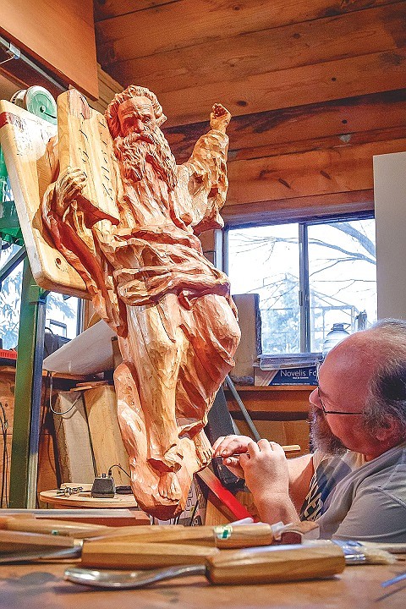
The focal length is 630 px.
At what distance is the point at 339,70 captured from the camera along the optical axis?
8.62 ft

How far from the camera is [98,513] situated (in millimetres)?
1112

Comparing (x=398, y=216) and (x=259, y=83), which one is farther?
(x=259, y=83)

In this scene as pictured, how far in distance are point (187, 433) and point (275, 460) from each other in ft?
0.56

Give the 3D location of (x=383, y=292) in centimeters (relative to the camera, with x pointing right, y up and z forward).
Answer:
(58, 4, 203)

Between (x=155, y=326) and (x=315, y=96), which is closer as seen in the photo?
(x=155, y=326)

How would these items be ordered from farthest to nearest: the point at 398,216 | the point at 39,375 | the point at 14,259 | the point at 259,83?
the point at 259,83, the point at 398,216, the point at 14,259, the point at 39,375

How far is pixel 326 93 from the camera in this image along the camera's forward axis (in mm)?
2730

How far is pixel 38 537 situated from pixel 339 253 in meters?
2.64

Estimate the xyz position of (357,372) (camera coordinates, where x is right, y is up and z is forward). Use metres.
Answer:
(0.26, -0.11, 1.06)

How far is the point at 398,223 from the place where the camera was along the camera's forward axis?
2.09 m

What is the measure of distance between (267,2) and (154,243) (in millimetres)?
1686

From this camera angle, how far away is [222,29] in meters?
2.56

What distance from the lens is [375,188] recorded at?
2141 mm

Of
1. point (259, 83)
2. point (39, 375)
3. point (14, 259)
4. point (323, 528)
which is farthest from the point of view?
point (259, 83)

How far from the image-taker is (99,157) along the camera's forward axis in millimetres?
1297

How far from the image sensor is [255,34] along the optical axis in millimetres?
2564

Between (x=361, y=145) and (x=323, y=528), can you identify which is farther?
(x=361, y=145)

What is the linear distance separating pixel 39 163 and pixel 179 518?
1508mm

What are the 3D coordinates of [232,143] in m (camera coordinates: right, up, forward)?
(0.14, 0.76, 2.99)

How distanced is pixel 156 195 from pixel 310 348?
174 cm

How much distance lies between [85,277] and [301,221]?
77.3 inches

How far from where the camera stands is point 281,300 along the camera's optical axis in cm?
300
